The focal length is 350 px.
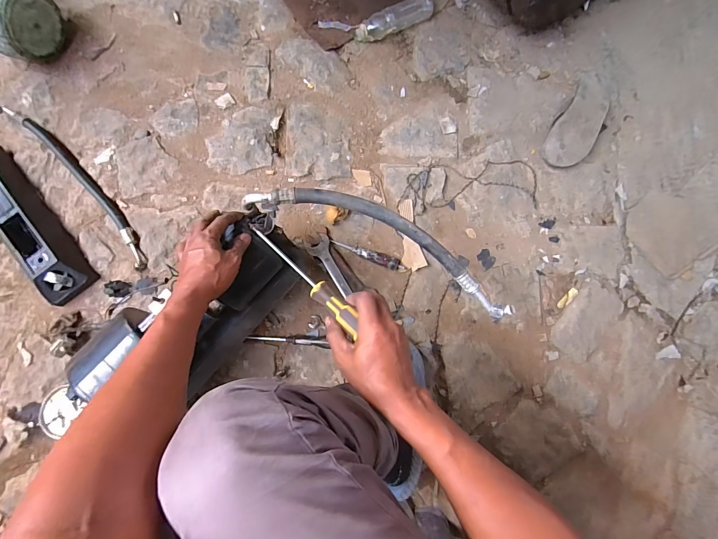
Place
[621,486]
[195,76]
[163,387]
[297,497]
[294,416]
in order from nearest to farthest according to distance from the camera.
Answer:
1. [297,497]
2. [294,416]
3. [163,387]
4. [621,486]
5. [195,76]

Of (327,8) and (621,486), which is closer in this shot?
(621,486)

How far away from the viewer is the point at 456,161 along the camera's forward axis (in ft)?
2.73

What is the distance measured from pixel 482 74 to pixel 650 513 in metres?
1.04

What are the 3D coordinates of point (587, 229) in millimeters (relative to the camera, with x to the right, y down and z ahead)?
(542, -95, 824)

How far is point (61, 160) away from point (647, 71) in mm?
1414

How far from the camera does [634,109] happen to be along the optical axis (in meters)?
0.85

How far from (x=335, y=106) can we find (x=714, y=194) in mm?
916

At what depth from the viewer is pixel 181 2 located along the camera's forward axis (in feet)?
2.83

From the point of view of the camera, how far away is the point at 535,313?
79.6 centimetres

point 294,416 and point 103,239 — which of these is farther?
point 103,239

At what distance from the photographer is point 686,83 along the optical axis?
85.0 centimetres

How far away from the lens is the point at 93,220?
79.5 centimetres

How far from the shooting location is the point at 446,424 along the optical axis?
362mm

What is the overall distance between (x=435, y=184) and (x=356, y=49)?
1.286ft

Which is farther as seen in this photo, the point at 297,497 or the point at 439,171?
the point at 439,171

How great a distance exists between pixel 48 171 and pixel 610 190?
4.320ft

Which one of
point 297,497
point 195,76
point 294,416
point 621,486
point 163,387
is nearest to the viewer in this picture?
point 297,497

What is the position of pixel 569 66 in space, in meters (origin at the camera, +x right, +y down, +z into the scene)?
(0.512, -0.494, 0.848)

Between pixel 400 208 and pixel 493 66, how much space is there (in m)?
0.42

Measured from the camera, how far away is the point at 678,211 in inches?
31.90

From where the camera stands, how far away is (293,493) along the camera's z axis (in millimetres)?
243

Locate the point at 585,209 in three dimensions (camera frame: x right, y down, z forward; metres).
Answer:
(0.535, -0.141, 0.820)
